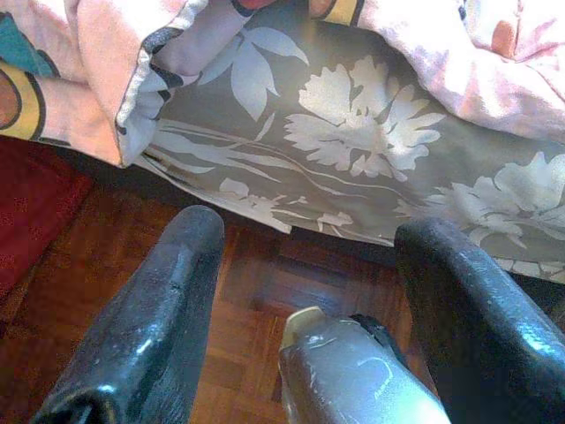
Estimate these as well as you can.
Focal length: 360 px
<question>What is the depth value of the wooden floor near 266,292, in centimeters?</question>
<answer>60.7</answer>
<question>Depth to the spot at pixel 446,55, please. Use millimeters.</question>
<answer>202</answer>
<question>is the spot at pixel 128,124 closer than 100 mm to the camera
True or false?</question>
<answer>False.</answer>
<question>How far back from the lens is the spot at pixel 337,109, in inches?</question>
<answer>9.8</answer>
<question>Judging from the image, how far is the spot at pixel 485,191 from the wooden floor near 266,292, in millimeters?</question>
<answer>409</answer>
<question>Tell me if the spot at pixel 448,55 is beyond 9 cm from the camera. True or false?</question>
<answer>True.</answer>
